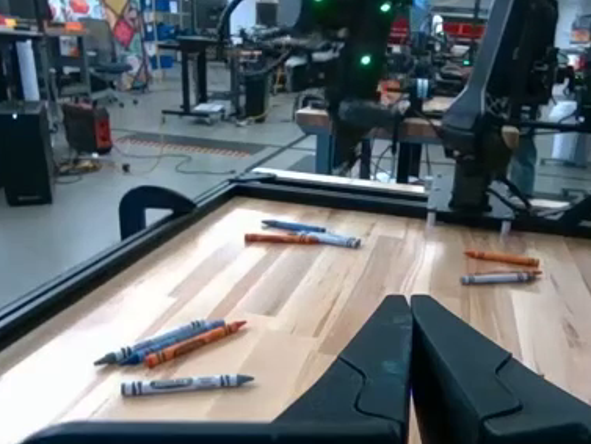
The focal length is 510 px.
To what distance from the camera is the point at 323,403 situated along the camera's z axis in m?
0.061

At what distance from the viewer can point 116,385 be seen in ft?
1.272

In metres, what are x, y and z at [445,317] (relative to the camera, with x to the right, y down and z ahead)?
(0.027, 0.017, 0.088)

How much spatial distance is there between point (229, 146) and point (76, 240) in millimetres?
2442

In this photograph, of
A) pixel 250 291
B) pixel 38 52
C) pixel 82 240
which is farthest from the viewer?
pixel 38 52

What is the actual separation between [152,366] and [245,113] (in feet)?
18.328

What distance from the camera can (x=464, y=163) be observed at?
0.708m

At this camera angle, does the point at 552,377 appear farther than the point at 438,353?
Yes

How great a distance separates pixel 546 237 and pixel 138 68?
202.33 inches

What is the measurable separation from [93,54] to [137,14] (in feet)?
1.793

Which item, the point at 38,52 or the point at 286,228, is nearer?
the point at 286,228

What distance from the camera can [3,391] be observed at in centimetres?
38.3

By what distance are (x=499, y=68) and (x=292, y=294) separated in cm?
41.2

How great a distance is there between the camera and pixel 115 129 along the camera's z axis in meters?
5.579

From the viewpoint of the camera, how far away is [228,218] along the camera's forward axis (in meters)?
0.737

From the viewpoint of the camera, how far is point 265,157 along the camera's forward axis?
4542 mm

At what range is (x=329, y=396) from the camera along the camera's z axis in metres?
0.063

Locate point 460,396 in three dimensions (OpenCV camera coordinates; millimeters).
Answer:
(22, 24, 66)

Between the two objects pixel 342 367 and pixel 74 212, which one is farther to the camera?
pixel 74 212

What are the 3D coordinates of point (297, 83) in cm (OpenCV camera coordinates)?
(0.3, -15.2, 57.0)

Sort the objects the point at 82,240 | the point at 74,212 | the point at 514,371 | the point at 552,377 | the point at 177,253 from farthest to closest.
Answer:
1. the point at 74,212
2. the point at 82,240
3. the point at 177,253
4. the point at 552,377
5. the point at 514,371

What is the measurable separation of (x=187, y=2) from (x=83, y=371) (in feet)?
17.078

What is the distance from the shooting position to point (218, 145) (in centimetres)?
532.0
